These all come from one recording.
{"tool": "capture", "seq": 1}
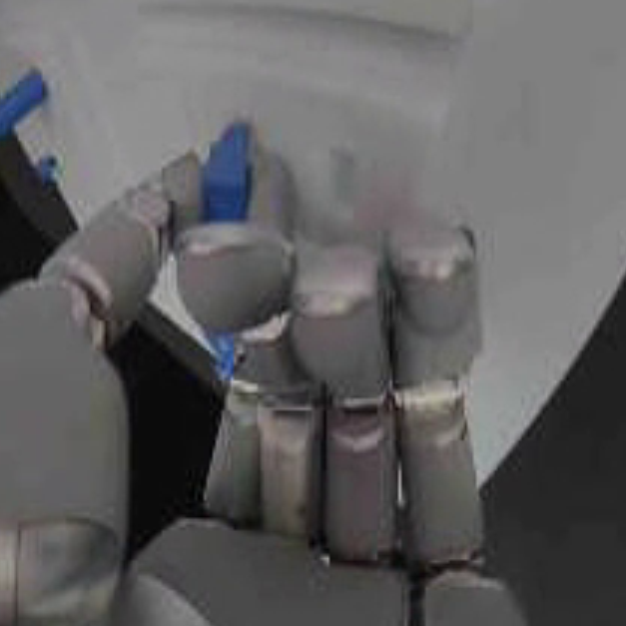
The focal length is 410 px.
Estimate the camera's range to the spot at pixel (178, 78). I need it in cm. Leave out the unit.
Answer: 12.7
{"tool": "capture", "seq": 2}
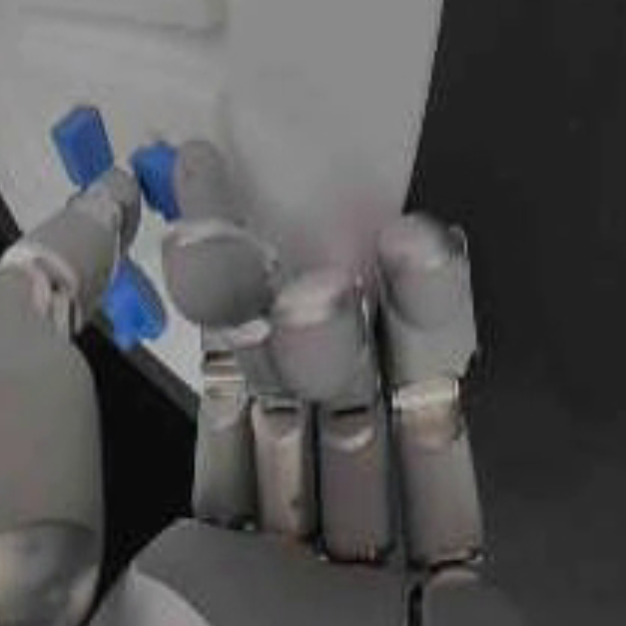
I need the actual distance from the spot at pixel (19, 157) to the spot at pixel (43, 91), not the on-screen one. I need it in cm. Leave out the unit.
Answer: 8.0
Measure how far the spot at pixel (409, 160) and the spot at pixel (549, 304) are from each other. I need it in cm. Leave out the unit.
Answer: 5.6
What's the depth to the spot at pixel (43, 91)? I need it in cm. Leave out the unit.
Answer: 15.4
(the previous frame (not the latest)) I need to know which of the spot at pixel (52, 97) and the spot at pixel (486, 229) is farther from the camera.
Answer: spot at pixel (52, 97)
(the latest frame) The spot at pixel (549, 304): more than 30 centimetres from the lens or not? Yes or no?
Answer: no
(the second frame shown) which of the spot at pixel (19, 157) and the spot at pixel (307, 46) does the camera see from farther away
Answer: spot at pixel (19, 157)
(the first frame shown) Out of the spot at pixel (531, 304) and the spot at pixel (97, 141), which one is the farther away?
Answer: spot at pixel (97, 141)
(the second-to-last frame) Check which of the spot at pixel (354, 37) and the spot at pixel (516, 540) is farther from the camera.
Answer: spot at pixel (516, 540)
